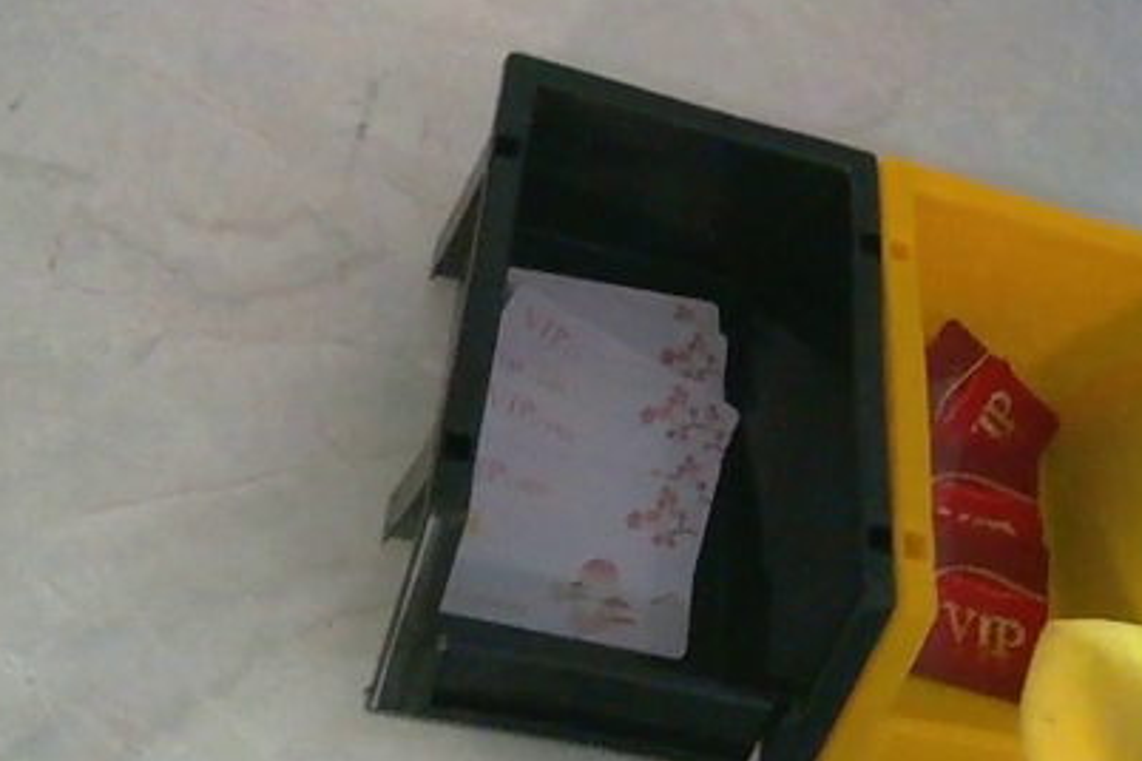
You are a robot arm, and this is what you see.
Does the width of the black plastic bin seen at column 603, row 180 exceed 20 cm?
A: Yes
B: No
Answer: B
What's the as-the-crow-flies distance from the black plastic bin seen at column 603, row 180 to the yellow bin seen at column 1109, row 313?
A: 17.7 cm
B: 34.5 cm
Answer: A
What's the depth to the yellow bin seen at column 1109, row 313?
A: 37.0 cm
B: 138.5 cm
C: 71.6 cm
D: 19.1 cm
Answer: A
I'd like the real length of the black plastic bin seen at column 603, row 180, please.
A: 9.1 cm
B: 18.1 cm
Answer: B
